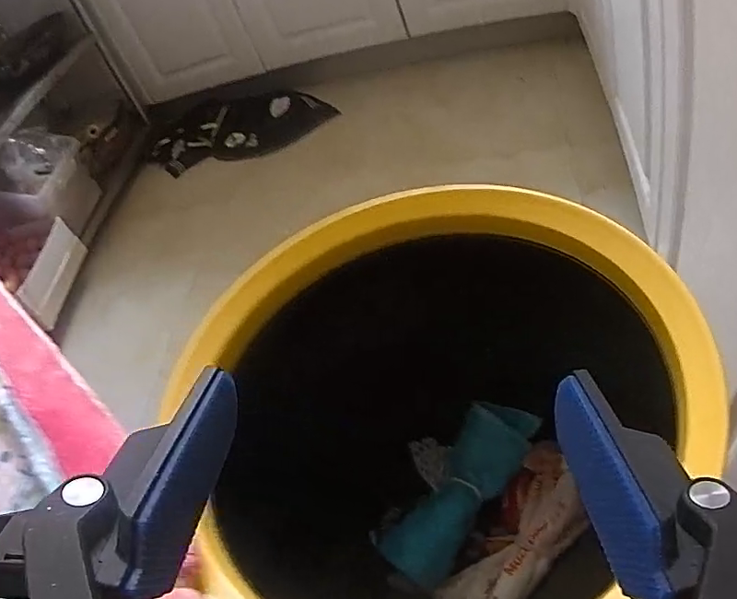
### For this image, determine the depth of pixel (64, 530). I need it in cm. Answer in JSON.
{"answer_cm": 6.7}

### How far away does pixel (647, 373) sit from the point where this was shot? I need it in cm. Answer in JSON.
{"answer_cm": 25.4}

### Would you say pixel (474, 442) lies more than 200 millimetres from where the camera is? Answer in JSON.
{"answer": true}

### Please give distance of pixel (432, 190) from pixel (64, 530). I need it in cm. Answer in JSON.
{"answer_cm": 28.2}

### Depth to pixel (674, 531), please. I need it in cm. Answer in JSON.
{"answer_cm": 7.0}

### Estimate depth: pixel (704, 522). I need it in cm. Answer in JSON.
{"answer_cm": 6.7}

